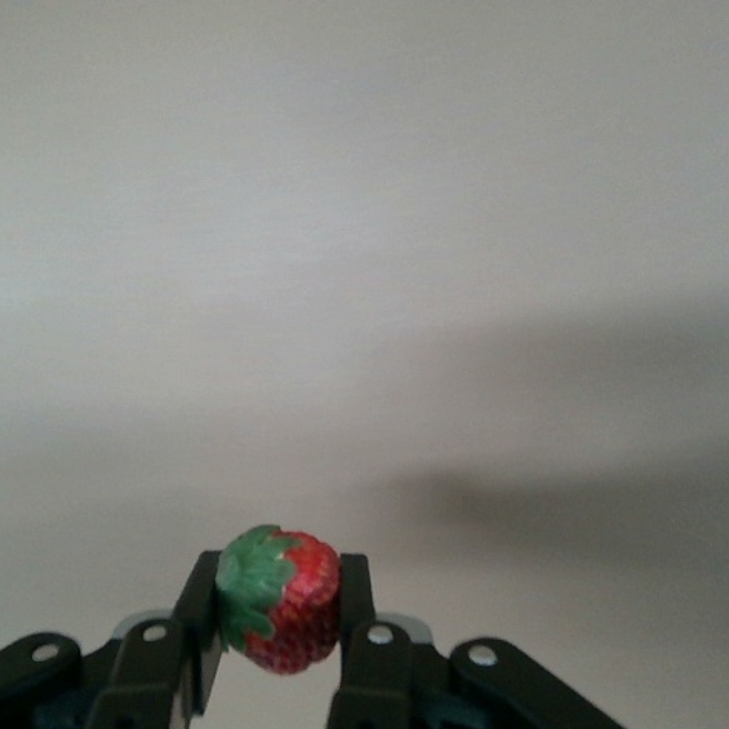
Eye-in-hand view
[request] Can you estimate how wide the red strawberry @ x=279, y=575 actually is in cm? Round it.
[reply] Roughly 3 centimeters
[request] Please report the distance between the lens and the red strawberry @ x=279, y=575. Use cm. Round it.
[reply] Roughly 13 centimeters
